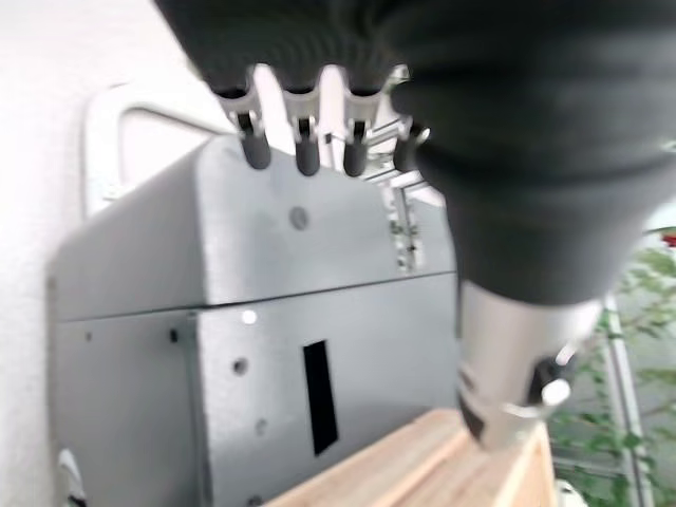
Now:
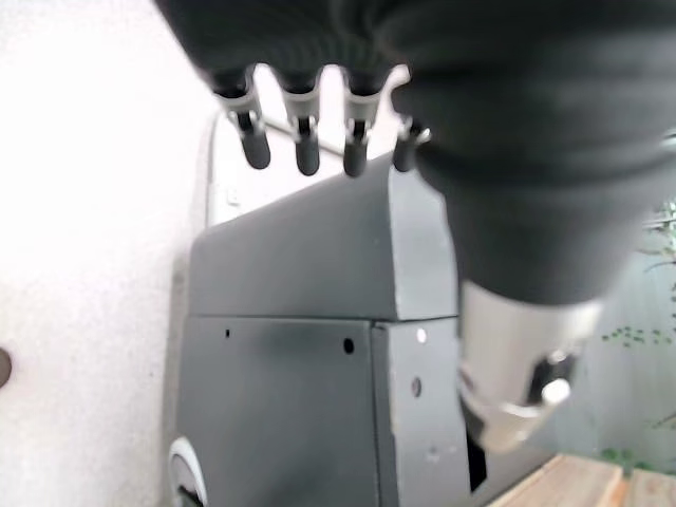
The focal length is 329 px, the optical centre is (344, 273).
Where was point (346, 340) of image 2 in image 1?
[172, 330]
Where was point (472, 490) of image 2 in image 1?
[317, 454]
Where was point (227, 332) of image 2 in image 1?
[88, 335]
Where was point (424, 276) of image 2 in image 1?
[248, 260]
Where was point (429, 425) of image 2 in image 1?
[257, 400]
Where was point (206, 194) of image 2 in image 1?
[81, 190]
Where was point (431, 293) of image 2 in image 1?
[259, 275]
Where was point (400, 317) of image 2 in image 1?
[213, 302]
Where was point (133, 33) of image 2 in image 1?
out of view
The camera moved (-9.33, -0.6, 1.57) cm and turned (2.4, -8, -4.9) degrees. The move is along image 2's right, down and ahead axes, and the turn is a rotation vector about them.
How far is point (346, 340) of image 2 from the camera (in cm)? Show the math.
In image 1: (172, 330)
Lens distortion: small
With the camera's turn undone = (172, 330) rotated by (-2.4, 8, 4.9) degrees = (221, 328)
Disparity in x = 221 - 346 = -125 px
Pixels from centre = 221 - 344 = -123 px
Depth = (focal length * move right - pixels from centre * move ahead) / disparity = (329 * (-9.33) - (-123) * 1.57) / (-125) = (-3069.57 - (-193.11)) / (-125) = -2876.46 / (-125) = 23.0 cm
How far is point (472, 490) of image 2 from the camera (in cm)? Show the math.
In image 1: (317, 454)
Lens distortion: small
With the camera's turn undone = (317, 454) rotated by (-2.4, 8, 4.9) degrees = (347, 470)
Disparity in x = 347 - 472 = -125 px
Pixels from centre = 347 - 344 = 3 px
Depth = (focal length * move right - pixels from centre * move ahead) / disparity = (329 * (-9.33) - 3 * 1.57) / (-125) = (-3069.57 - 4.71) / (-125) = -3074.28 / (-125) = 24.6 cm
